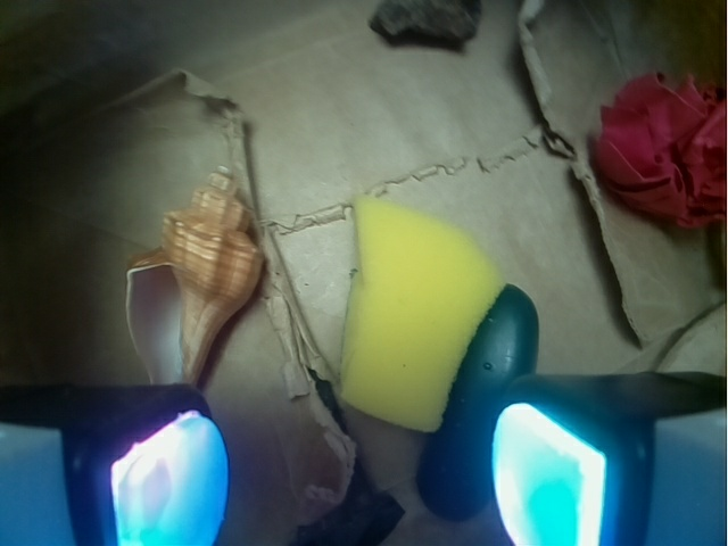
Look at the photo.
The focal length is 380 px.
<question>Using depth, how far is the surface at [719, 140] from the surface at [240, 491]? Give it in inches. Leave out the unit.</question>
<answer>7.1</answer>
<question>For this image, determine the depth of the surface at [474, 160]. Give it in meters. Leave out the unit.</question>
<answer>0.129</answer>
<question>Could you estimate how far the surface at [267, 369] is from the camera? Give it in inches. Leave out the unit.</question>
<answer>4.6</answer>
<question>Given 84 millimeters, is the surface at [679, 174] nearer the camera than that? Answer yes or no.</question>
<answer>No</answer>
